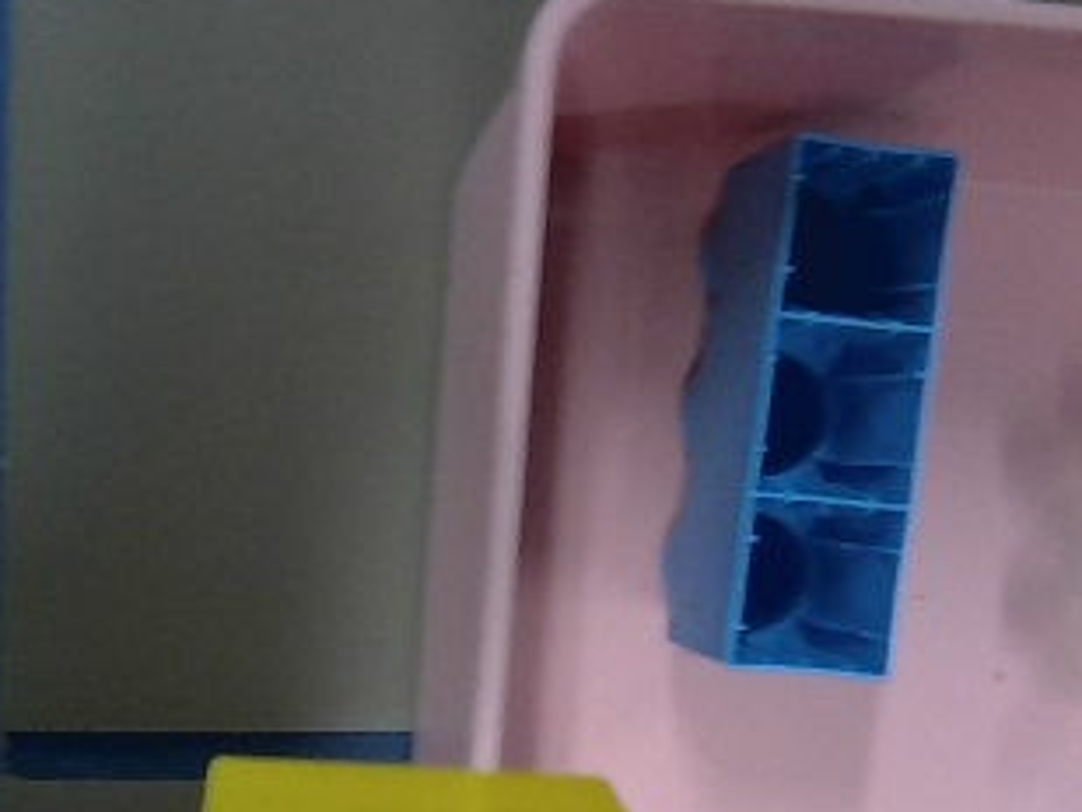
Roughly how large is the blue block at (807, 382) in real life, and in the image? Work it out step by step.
True span ≈ 9.5 cm
Edges: (769, 667), (841, 140)
Span in the image = √((841 − 769)² + (667 − 140)²) = 532 px
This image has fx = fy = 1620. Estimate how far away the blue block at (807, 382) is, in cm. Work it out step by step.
Distance from the camera = focal length × true span ÷ span in the image = 1620 × 9.5 ÷ 532 = 28.9 cm
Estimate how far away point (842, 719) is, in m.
0.335
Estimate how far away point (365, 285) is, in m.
0.311
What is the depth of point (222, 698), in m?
0.316
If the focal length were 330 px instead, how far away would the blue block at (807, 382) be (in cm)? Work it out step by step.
Distance from the camera = focal length × true span ÷ span in the image = 330 × 9.5 ÷ 532 = 5.9 cm
